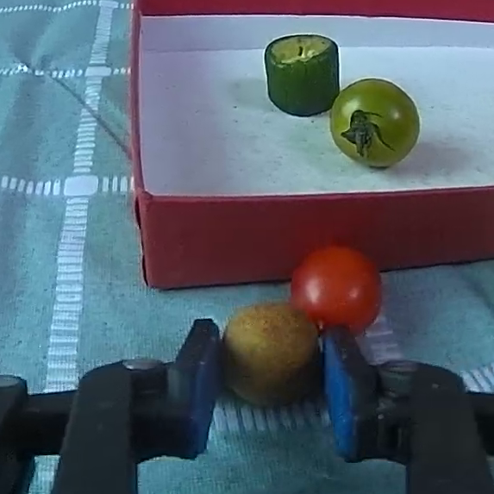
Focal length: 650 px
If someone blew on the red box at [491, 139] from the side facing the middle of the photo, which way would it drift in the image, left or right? right
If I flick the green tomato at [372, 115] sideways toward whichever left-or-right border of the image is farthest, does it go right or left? left
